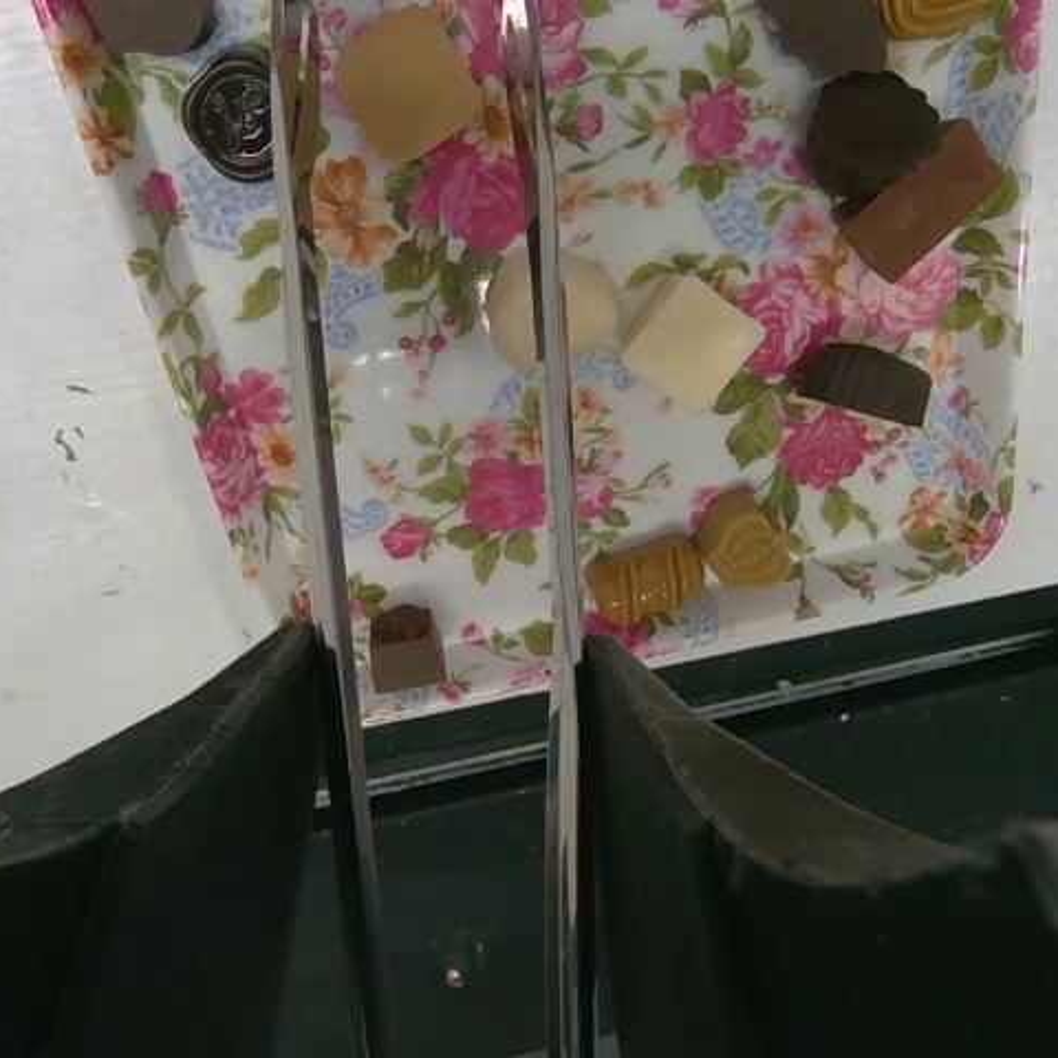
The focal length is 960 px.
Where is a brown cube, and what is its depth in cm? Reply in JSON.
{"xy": [408, 649], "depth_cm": 26.4}
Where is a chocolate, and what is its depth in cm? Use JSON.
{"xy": [933, 199], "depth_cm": 22.7}
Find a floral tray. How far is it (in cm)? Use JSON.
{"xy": [693, 199], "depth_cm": 23.6}
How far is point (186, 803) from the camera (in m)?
0.082
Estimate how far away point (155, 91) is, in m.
0.212
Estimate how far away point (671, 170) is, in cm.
23.2
